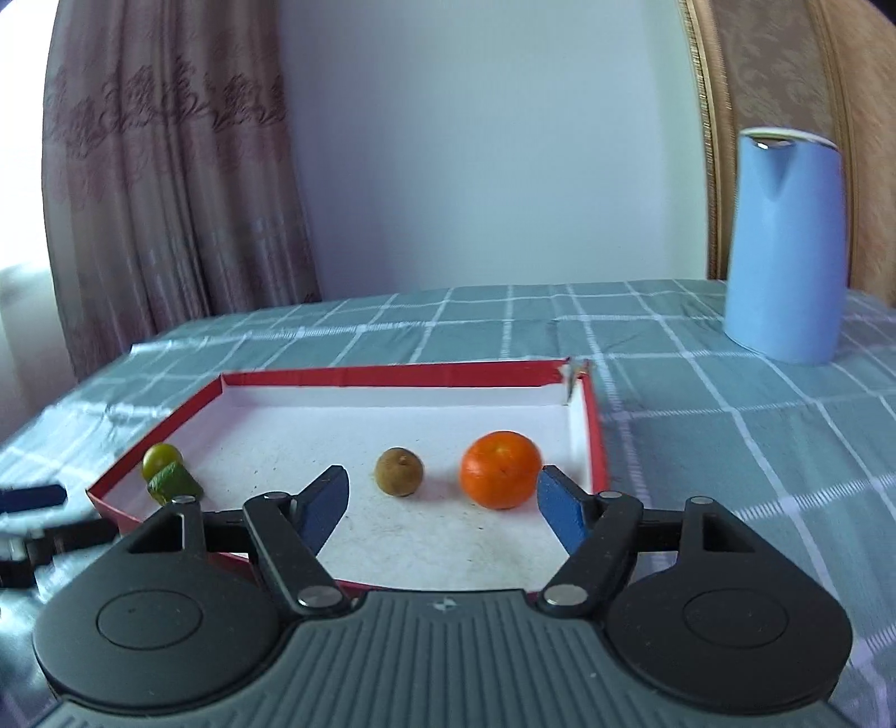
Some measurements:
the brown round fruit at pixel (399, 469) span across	0.028 m
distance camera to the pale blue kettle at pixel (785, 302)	0.300 m
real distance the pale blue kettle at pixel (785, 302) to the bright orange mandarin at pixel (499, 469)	0.336 m
